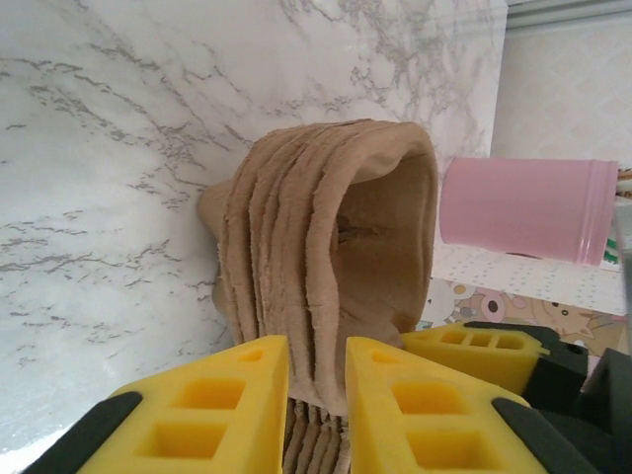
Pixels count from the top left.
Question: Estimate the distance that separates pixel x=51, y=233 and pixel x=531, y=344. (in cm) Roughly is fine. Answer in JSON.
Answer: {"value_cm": 18}

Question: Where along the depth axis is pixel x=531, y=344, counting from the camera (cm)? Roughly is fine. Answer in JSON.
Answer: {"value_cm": 16}

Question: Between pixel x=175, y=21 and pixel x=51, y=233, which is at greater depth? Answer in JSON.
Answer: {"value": "pixel x=175, y=21"}

